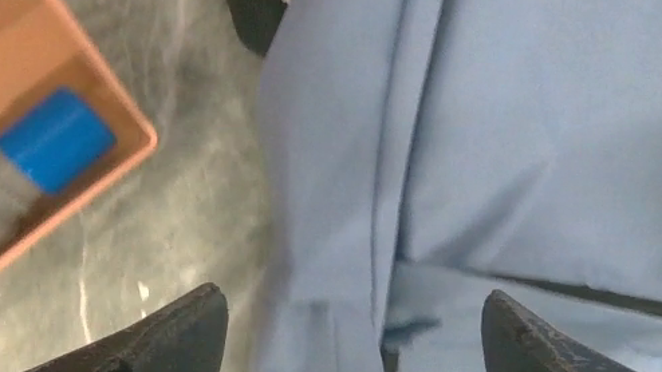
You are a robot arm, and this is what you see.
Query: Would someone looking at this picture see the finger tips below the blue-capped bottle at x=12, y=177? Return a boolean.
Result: true
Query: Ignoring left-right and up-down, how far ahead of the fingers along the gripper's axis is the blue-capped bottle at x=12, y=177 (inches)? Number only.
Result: 2.0
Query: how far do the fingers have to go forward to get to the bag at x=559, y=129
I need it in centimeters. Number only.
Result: 11.2
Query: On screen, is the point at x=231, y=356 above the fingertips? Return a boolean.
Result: false
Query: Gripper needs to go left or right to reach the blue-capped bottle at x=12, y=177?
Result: left
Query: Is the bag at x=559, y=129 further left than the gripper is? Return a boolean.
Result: false
